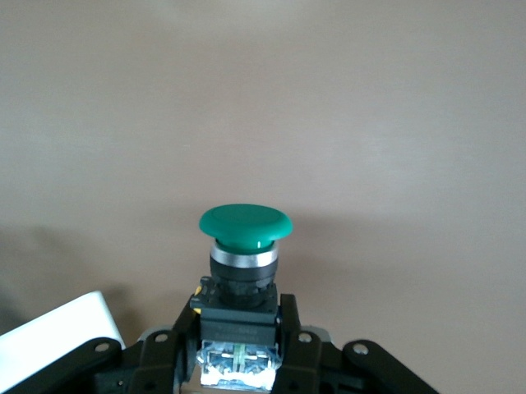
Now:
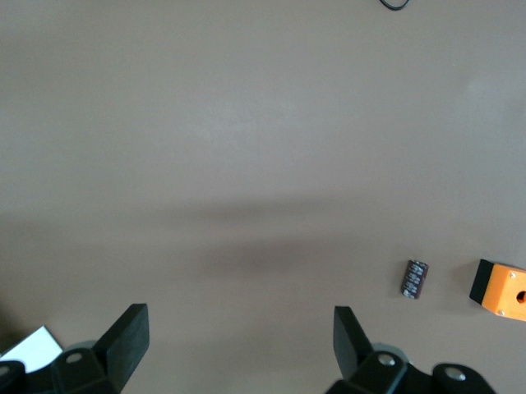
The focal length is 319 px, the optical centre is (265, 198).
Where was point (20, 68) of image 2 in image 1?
[242, 71]
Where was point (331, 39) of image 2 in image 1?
out of view
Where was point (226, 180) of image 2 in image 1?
[490, 256]
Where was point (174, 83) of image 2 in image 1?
[441, 109]
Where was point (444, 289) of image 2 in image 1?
out of view
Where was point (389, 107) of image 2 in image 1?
out of view
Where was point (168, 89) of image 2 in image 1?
[431, 116]
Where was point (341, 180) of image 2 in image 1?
out of view
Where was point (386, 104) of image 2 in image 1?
out of view
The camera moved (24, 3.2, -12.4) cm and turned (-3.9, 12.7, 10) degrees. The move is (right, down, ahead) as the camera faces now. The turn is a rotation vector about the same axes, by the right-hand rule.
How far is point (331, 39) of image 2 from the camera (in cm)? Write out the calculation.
In image 1: out of view, so can't triangulate
Depth by eye ≈ 50.7 cm
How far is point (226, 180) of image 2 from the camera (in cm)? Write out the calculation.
In image 1: (490, 256)
Lens distortion: small
With the camera's turn undone = (490, 256) rotated by (3.9, -12.7, -10) degrees = (400, 199)
Parallax in x = 400 - 226 = 174 px
Pixels from centre = 400 - 265 = 135 px
Depth = (focal length · move right - pixels from centre · move ahead) / parallax = (319 · 24 - 135 · (-12.4)) / 174 = (7656 - (-1674)) / 174 = 9330 / 174 = 53.6 cm
